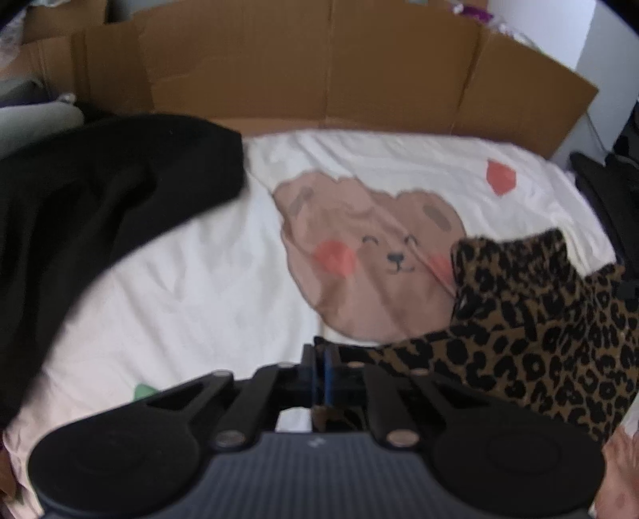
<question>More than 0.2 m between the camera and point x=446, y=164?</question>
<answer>yes</answer>
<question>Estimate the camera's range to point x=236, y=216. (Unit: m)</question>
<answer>Point x=236, y=216 sits about 0.252 m away.</answer>
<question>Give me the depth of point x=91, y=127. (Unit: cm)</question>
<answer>Close to 19.7 cm.</answer>
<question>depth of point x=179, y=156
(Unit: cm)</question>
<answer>Around 25.2 cm.</answer>
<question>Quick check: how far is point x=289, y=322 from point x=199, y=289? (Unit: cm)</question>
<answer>Around 7.5 cm.</answer>
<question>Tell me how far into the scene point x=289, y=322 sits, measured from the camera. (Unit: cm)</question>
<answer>Point x=289, y=322 sits about 20.7 cm away.</answer>
